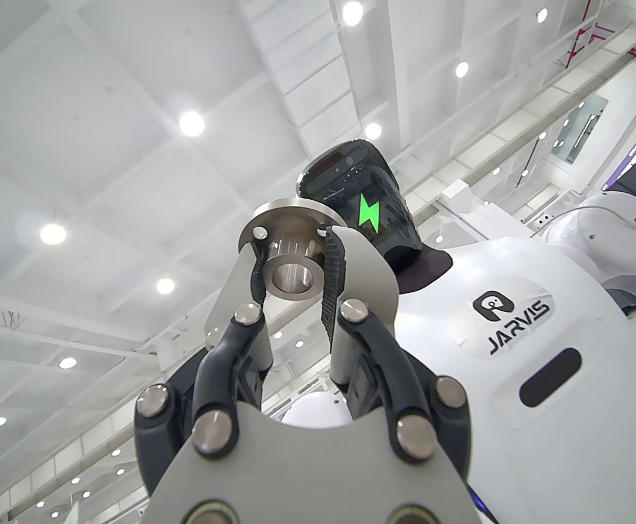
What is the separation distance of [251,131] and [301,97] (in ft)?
2.693

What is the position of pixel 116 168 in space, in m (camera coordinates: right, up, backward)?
(-2.558, 1.181, -3.244)

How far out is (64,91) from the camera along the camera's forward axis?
251.3cm

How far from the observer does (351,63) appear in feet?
11.561

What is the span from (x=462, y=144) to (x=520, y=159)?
1372 mm

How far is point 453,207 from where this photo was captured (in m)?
4.738

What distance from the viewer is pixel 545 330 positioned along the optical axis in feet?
0.780

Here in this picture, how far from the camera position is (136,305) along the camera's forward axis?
451.3cm

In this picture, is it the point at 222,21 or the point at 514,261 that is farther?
the point at 222,21

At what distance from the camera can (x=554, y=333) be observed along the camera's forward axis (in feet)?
0.773

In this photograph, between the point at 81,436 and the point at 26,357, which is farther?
the point at 81,436

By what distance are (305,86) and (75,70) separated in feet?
8.246

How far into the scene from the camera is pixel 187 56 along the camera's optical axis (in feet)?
9.009

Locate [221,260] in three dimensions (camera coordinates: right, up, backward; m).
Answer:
(-1.751, 0.041, -4.733)

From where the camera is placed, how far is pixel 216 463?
54 millimetres

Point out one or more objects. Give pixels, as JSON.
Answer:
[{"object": "flanged metal hub", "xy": [286, 218]}]

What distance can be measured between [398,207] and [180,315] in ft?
17.940

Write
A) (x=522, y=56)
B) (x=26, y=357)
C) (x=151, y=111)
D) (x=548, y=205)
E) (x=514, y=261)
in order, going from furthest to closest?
(x=548, y=205) > (x=522, y=56) > (x=26, y=357) > (x=151, y=111) > (x=514, y=261)
